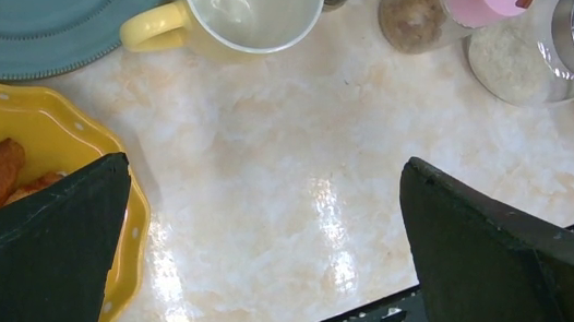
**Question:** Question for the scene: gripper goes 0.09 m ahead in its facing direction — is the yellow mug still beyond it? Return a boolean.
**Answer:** true

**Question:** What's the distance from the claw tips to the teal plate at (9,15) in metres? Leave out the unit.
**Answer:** 0.242

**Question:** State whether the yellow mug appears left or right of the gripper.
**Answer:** left

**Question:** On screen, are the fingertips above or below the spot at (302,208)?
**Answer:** above

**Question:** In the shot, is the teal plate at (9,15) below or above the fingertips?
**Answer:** above

